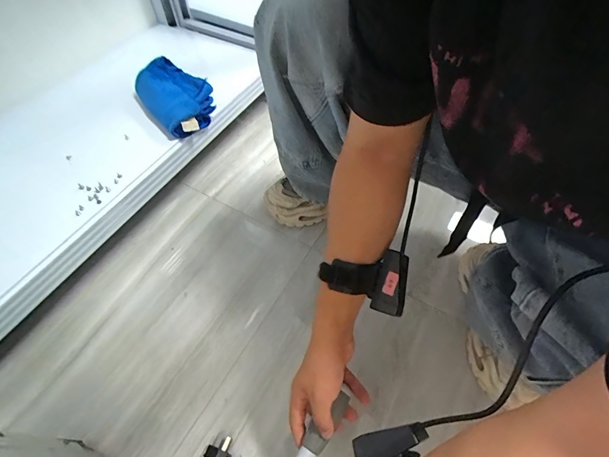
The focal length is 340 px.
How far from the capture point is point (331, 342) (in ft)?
1.236

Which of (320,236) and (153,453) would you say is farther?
(320,236)

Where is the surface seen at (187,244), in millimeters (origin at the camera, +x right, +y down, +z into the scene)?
(-241, 32, 696)

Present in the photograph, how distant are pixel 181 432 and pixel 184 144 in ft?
1.652

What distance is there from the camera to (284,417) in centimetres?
51.7

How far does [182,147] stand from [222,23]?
2.320 feet

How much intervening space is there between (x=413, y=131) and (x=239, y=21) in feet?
3.662

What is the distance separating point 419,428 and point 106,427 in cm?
46.8

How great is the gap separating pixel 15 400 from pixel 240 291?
37.5 cm

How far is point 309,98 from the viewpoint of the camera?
0.411 metres

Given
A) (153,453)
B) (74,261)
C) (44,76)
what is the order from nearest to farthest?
1. (153,453)
2. (74,261)
3. (44,76)

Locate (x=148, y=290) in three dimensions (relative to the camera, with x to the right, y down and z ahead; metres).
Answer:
(-0.298, 0.119, 0.647)

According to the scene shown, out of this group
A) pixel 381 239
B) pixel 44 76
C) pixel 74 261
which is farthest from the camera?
pixel 44 76

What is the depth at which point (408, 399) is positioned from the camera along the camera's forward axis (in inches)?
20.94

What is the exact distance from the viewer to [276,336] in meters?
0.591

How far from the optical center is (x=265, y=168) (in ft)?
2.706

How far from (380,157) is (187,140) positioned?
1.505 feet

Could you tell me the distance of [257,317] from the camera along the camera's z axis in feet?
2.002

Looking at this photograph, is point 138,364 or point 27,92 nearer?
point 138,364

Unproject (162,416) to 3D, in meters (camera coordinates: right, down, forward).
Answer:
(-0.219, 0.291, 0.523)

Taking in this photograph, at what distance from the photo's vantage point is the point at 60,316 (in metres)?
0.608

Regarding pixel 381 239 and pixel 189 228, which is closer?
pixel 381 239

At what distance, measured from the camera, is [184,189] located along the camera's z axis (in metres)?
0.772
